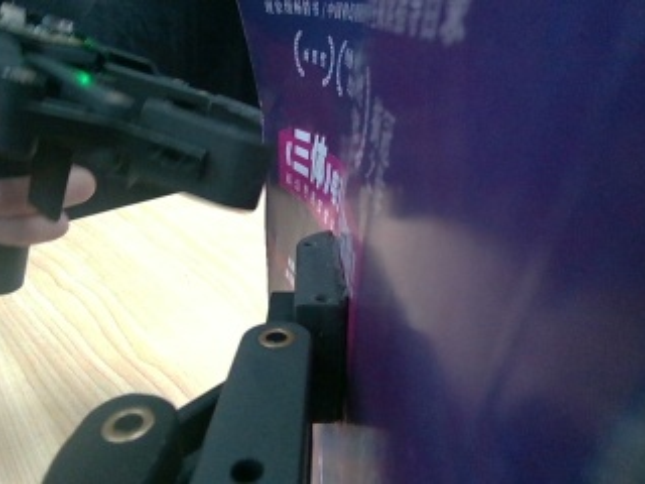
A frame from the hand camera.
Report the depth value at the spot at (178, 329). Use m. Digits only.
0.358
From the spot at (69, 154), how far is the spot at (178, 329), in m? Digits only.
0.253
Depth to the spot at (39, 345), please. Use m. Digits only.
0.329
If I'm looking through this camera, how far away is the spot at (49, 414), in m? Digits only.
0.278
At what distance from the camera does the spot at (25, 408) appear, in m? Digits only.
0.280
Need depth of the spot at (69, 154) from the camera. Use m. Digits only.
0.129
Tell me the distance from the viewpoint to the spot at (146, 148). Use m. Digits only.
0.123
